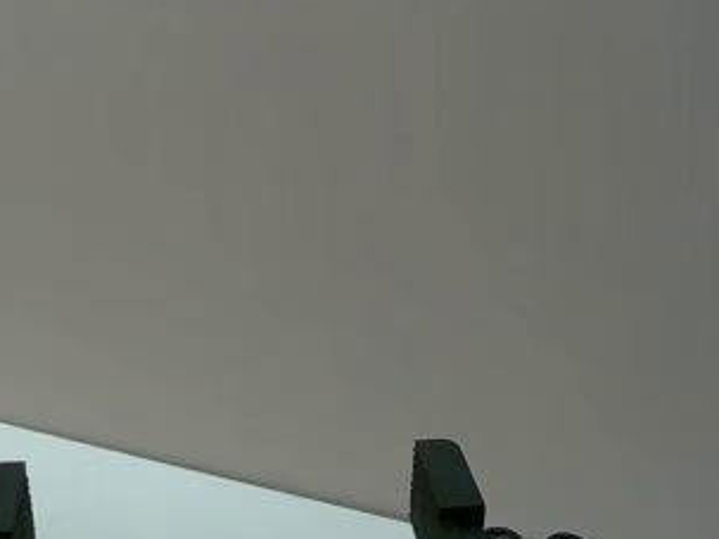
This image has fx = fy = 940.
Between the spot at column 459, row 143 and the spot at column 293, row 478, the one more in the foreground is the spot at column 459, row 143.
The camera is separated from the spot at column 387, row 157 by 47cm.
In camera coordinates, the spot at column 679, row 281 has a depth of 45cm.
